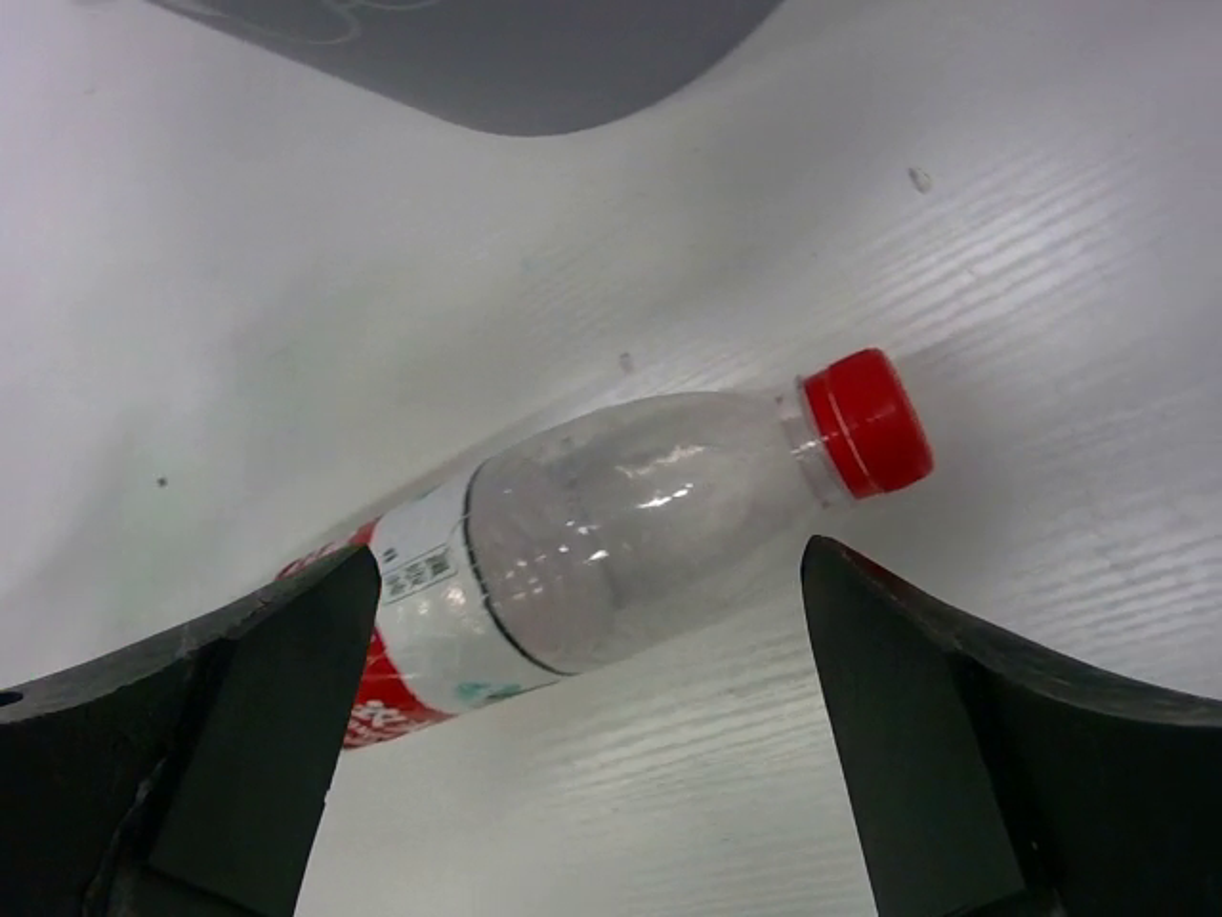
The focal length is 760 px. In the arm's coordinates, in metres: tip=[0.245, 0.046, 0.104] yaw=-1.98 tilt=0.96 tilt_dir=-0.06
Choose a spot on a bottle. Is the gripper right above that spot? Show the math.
Bottle: pixel (621, 530)
Going straight down, the gripper lands at: (659, 543)
Error right in the picture ~ -0.008 m
Error up in the picture ~ 0.003 m
Picture right, in the arm's axes = (cos(yaw), sin(yaw)) = (cos(-1.98), sin(-1.98)) = (-0.398, -0.917)
Picture up, in the arm's axes = (-sin(yaw), cos(yaw)) = (0.917, -0.398)
Move = error right * picture right + error up * picture up = -0.008 * (-0.398, -0.917) + 0.003 * (0.917, -0.398) = (0.006, 0.006) m
New position = tip + move = (0.245, 0.046) + (0.006, 0.006) = (0.251, 0.052) m
Distance to move = sqrt(0.006**2 + 0.006**2) = 0.008 m
Lined up (within 0.02 m)? 0.008 < 0.02, so yes
